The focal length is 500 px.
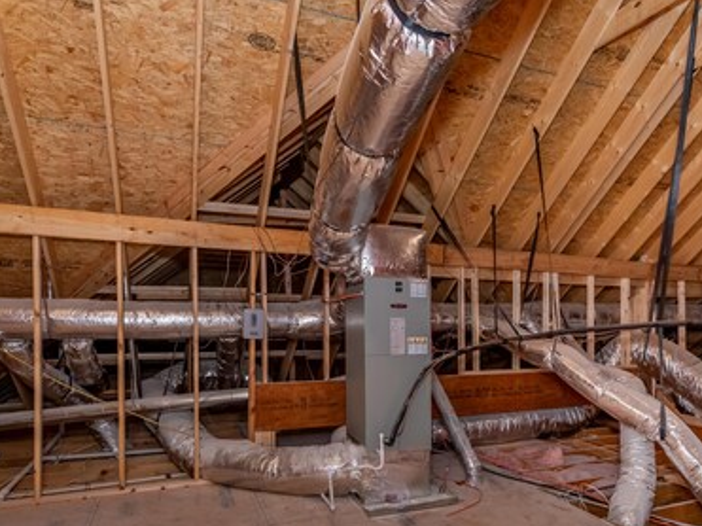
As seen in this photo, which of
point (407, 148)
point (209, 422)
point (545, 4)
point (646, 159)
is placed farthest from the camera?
point (209, 422)

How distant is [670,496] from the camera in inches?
111

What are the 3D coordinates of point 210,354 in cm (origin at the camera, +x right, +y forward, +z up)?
(-140, 515, -96)

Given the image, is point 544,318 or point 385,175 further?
point 544,318

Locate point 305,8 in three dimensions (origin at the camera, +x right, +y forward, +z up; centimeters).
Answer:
(-22, 281, 133)

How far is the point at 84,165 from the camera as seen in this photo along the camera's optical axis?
3.26 meters

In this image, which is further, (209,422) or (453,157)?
(209,422)

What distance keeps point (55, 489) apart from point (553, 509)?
10.1 feet

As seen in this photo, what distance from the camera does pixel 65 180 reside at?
10.9 feet

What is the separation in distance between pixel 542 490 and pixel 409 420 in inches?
37.5

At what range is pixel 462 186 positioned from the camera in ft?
12.9

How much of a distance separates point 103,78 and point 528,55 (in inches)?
95.8

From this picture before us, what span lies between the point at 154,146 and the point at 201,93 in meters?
0.49

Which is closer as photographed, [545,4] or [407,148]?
[545,4]

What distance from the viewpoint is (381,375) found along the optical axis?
2844 mm

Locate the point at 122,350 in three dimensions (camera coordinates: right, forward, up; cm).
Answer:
(-144, 326, -58)

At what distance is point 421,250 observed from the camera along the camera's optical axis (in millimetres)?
3091

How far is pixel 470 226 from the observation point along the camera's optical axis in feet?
13.9

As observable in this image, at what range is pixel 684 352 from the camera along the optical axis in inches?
151

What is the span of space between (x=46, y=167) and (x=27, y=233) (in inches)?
16.2

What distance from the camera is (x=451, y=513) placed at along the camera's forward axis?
8.44 ft

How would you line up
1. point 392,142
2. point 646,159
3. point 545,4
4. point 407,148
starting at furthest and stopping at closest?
1. point 646,159
2. point 407,148
3. point 545,4
4. point 392,142

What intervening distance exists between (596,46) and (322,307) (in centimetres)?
252
